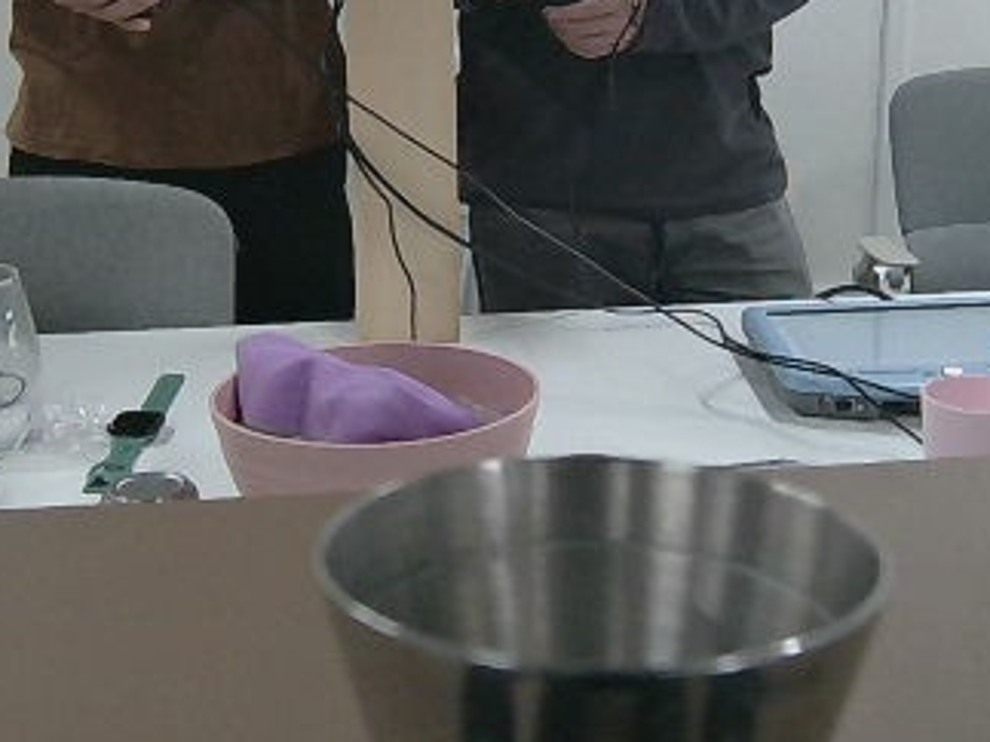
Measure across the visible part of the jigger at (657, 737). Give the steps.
Physical size ≈ 5.9 cm
Endpoints: (372, 737), (829, 737)
Size in pixels = 829 - 372 = 457 px
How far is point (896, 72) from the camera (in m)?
2.622
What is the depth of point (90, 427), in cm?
105.2
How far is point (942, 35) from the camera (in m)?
2.631
